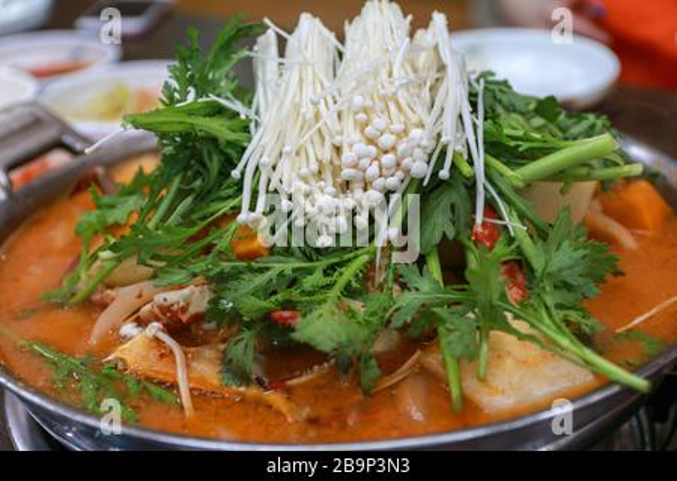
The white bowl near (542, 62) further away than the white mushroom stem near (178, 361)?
Yes

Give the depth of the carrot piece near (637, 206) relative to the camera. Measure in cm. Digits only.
56.5

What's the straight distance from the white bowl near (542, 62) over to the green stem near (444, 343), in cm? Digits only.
49.1

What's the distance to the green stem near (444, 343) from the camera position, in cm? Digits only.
45.0

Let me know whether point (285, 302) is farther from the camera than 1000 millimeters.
No

